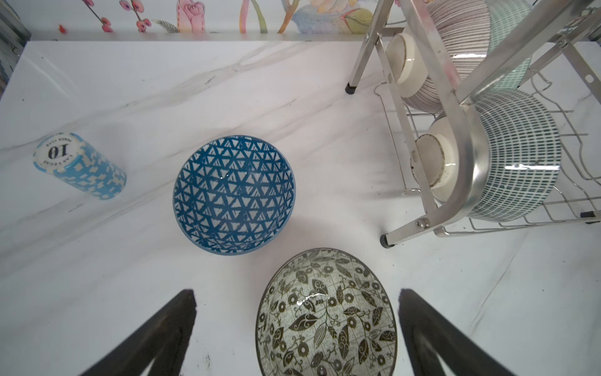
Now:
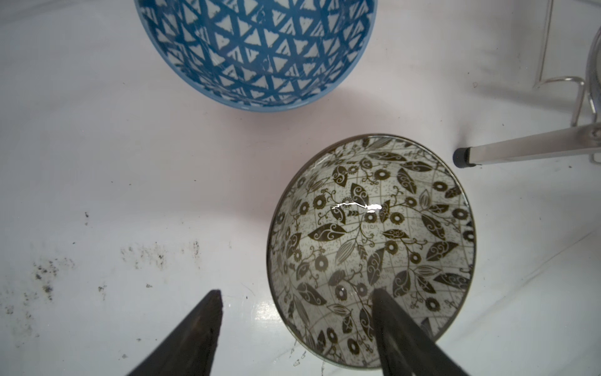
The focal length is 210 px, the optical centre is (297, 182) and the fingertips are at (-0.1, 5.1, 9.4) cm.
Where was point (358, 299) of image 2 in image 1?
[335, 374]
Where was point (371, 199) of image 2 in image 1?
[328, 288]
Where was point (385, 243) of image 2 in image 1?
[347, 320]
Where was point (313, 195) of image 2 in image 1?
[286, 295]
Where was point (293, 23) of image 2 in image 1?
[258, 190]
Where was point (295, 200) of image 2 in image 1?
[273, 302]
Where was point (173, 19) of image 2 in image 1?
[192, 213]
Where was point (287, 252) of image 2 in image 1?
[273, 344]
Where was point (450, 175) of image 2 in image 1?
[360, 263]
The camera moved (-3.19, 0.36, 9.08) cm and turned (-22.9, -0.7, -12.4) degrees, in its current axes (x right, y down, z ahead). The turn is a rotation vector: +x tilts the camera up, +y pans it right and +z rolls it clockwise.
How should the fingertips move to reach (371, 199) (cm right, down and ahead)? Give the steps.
Match in image 1: (328, 288)
Lens distortion: small
Corrected for the turn = (328, 288) rotated by (22.9, 0.7, 12.4) degrees = (315, 201)
Shift in x = 315 - 371 = -56 px
Pixels from centre = 315 - 297 = 18 px
Depth = (focal length × move right - pixels from centre × move ahead) / shift = (210 × (-3.19) - 18 × 9.08) / (-56) = (-669.9 - 163.44) / (-56) = -833.34 / (-56) = 14.9 cm
Right of the camera = (x - centre x) × depth / focal length = (371 - 297) × 14.9 / 210 = 5.3 cm
Down from the camera = (y - centre y) × depth / focal length = (199 - 182) × 14.9 / 210 = 1.2 cm
Offset = (right, down, depth) - fingertips = (5.3, 1.2, 14.9) - (-0.1, 5.1, 9.4) = (5.4, -3.9, 5.5) cm
Between the fingers? no
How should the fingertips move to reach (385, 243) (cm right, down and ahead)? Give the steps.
Match in image 1: (347, 320)
Lens distortion: small
Corrected for the turn = (347, 320) rotated by (22.9, 0.7, 12.4) degrees = (324, 227)
Shift in x = 324 - 385 = -61 px
Pixels from centre = 324 - 297 = 27 px
Depth = (focal length × move right - pixels from centre × move ahead) / shift = (210 × (-3.19) - 27 × 9.08) / (-61) = (-669.9 - 245.16) / (-61) = -915.06 / (-61) = 15.0 cm
Right of the camera ≈ 6.3 cm
Down from the camera ≈ 4.1 cm
Offset = (right, down, depth) - fingertips = (6.3, 4.1, 15.0) - (-0.1, 5.1, 9.4) = (6.4, -1.0, 5.6) cm
Between the fingers? no
